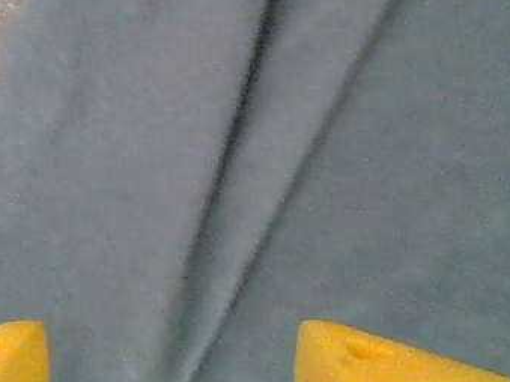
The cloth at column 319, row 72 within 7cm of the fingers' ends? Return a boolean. False
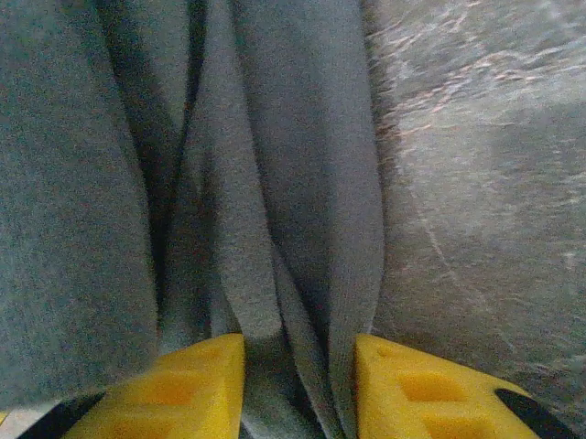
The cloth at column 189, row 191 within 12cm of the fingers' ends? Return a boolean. True
